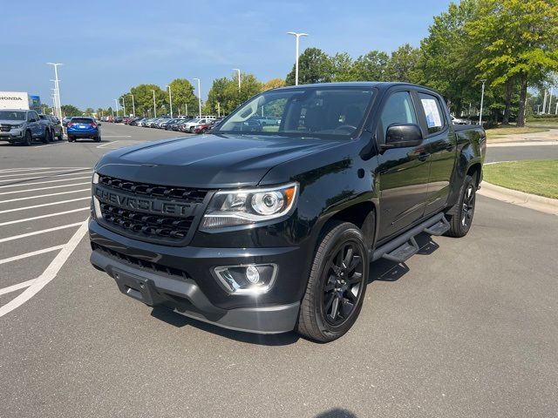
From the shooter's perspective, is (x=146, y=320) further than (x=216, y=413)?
Yes

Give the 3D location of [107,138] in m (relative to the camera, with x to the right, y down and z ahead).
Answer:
(-13.50, -5.60, 35.00)

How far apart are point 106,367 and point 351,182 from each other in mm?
2078

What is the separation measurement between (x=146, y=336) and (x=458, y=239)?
4.45 m

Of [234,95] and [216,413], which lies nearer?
[216,413]

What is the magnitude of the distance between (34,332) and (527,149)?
80.7ft

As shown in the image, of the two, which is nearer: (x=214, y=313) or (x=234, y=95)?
(x=214, y=313)

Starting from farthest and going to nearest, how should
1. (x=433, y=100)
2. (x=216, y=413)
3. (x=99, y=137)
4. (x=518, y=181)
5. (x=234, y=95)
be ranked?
(x=234, y=95) > (x=99, y=137) > (x=518, y=181) > (x=433, y=100) > (x=216, y=413)

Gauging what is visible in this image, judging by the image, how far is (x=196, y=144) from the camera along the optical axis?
3.56m

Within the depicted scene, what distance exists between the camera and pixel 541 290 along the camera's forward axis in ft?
14.2

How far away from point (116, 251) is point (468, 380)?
2465mm

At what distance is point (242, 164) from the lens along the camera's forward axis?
274 centimetres

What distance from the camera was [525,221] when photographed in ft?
23.6

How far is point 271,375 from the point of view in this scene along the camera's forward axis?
2838mm

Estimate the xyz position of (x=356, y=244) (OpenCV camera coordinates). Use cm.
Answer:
(57, 26, 330)

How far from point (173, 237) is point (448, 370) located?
199 cm

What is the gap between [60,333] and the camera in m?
3.33

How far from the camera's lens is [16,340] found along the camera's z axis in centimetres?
323

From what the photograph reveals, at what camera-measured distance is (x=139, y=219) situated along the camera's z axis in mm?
2939

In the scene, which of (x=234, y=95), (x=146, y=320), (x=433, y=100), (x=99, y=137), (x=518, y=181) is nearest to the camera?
(x=146, y=320)

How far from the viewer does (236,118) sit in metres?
4.62

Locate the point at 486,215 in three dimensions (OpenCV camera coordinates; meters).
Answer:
(3.56, 0.11, 7.64)

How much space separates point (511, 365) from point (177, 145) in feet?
9.46
